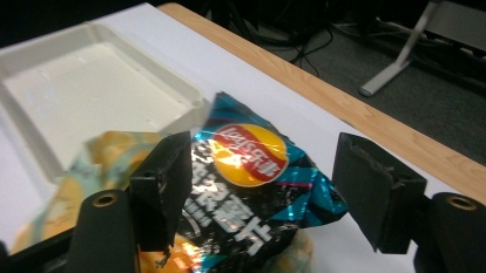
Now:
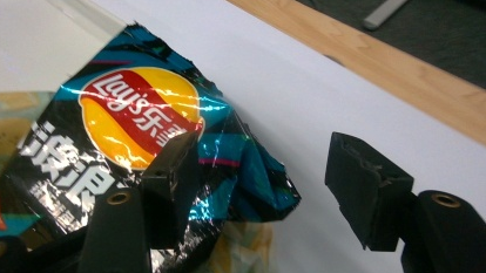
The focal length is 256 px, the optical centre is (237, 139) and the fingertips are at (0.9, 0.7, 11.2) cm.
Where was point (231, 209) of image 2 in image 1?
[302, 216]
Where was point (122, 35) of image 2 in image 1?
[219, 101]
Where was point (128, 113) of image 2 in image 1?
[242, 151]
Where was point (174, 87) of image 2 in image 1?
[268, 137]
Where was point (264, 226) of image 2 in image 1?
[309, 241]
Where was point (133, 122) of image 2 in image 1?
[245, 157]
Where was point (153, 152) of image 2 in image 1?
[256, 176]
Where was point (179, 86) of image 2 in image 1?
[271, 137]
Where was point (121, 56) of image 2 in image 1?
[225, 115]
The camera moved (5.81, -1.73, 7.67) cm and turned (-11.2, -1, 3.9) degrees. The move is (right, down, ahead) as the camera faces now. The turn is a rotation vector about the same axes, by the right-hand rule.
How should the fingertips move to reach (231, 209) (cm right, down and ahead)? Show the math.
In image 1: (302, 216)
Lens distortion: small
With the camera's turn undone = (302, 216) rotated by (11.2, 1, -3.9) degrees = (308, 160)
Shift in x = 308 - 231 = 77 px
Pixels from centre = 308 - 237 = 71 px
Depth = (focal length * move right - pixels from centre * move ahead) / shift = (256 * 5.81 - 71 * 7.67) / 77 = (1487.36 - 544.57) / 77 = 942.79 / 77 = 12.2 cm
Right of the camera = (x - centre x) * depth / focal length = (231 - 237) * 12.2 / 256 = -0.3 cm
Down from the camera = (y - centre y) * depth / focal length = (209 - 139) * 12.2 / 256 = 3.3 cm
Offset = (right, down, depth) - fingertips = (-0.3, 3.3, 12.2) - (0.9, 0.7, 11.2) = (-1.2, 2.6, 1.0) cm
Between the fingers? no
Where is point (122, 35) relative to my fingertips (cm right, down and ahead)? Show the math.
In image 1: (219, 101)
Lens distortion: small
With the camera's turn undone = (219, 101) rotated by (11.2, 1, -3.9) degrees = (218, 49)
Shift in x = 218 - 122 = 96 px
Pixels from centre = 218 - 237 = -19 px
Depth = (focal length * move right - pixels from centre * move ahead) / shift = (256 * 5.81 - (-19) * 7.67) / 96 = (1487.36 - (-145.73)) / 96 = 1633.09 / 96 = 17.0 cm
Right of the camera = (x - centre x) * depth / focal length = (122 - 237) * 17.0 / 256 = -7.6 cm
Down from the camera = (y - centre y) * depth / focal length = (35 - 139) * 17.0 / 256 = -6.9 cm
Offset = (right, down, depth) - fingertips = (-7.6, -6.9, 17.0) - (0.9, 0.7, 11.2) = (-8.5, -7.6, 5.8) cm
Between the fingers? no
